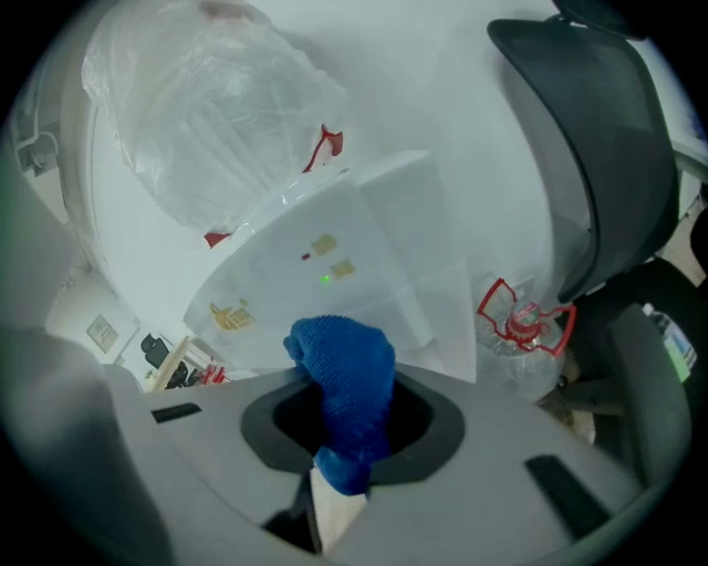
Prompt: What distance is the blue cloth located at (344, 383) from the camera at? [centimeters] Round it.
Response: about 7 centimeters

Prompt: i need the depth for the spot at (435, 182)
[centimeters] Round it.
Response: about 25 centimeters

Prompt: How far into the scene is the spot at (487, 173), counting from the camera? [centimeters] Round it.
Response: about 23 centimeters

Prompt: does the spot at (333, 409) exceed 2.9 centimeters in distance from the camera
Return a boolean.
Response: true

